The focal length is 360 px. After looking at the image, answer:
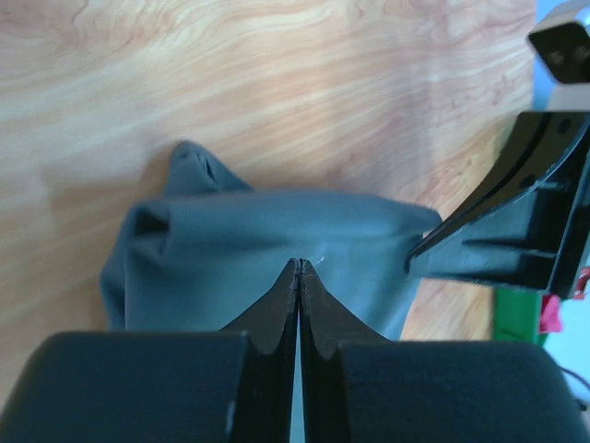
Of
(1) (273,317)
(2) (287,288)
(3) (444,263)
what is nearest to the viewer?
(1) (273,317)

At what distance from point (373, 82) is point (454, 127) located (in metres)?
0.152

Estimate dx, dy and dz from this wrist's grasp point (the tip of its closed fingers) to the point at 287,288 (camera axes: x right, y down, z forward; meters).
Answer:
(-0.003, 0.000, -0.037)

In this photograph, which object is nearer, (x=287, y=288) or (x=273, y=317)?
(x=273, y=317)

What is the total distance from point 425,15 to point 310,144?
17.8 cm

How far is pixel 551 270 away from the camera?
19.7 centimetres

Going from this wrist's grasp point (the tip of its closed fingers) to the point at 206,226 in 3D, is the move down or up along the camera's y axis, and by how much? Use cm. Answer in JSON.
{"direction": "up", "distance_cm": 1.9}

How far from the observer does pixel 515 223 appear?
20.1cm

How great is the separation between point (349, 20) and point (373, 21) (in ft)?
0.092

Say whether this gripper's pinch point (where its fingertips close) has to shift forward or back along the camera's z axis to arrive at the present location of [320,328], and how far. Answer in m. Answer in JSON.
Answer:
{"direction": "back", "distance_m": 0.067}

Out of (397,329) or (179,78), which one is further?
(397,329)

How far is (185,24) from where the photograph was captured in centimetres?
15.6

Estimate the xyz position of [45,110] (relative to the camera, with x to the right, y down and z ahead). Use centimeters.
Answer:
(-9.0, -4.0, 12.5)

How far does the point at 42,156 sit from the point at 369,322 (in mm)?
208

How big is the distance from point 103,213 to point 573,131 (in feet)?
0.742

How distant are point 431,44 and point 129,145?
28.0 centimetres

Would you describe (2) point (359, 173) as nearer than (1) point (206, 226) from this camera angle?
No

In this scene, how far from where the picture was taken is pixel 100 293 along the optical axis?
143 millimetres

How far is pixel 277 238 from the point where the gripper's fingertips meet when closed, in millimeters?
22

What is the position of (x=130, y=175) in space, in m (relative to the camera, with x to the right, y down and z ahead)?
(-0.071, -0.020, 0.149)

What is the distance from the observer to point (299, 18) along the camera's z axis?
0.202 meters

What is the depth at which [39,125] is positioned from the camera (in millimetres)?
124

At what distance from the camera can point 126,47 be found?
0.461 ft

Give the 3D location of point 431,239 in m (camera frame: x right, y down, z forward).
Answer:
(0.077, 0.009, 0.211)

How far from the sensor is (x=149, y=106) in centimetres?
15.0

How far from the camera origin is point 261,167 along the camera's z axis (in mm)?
197

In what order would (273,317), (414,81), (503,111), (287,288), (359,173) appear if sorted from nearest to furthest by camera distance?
(273,317) → (287,288) → (359,173) → (414,81) → (503,111)
